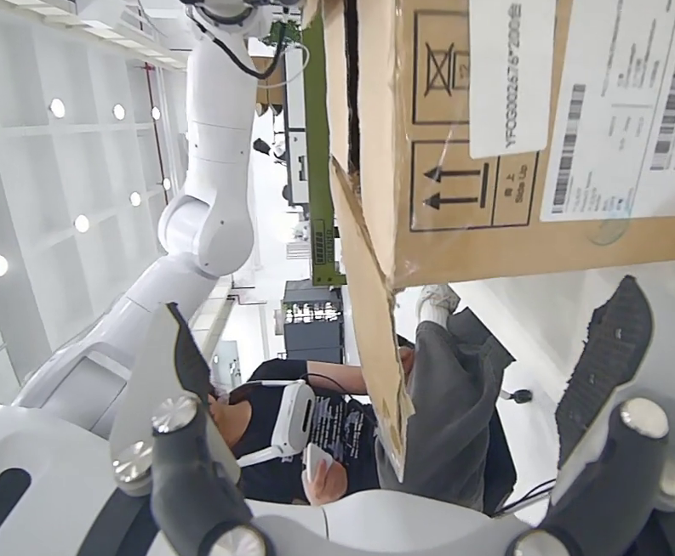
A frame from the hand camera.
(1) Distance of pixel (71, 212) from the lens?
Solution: 5.46 meters.
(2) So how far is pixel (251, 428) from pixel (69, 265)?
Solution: 5.49 meters.
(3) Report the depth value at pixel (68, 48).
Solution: 5.43 meters.
